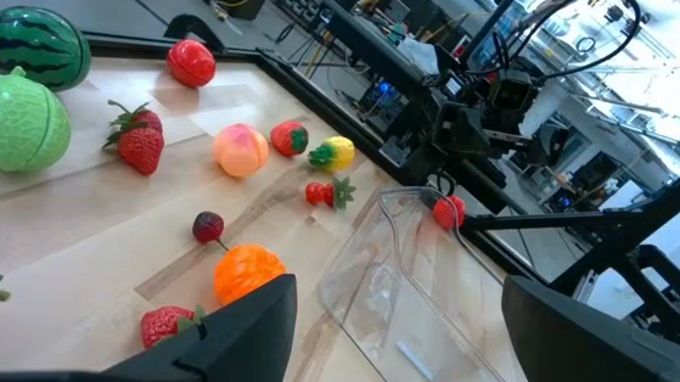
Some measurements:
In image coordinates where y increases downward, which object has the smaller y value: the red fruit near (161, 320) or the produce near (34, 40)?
the produce

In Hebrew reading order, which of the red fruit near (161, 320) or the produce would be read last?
the produce

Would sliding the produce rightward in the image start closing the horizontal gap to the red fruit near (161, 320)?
yes

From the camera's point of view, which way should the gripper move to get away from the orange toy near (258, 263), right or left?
right

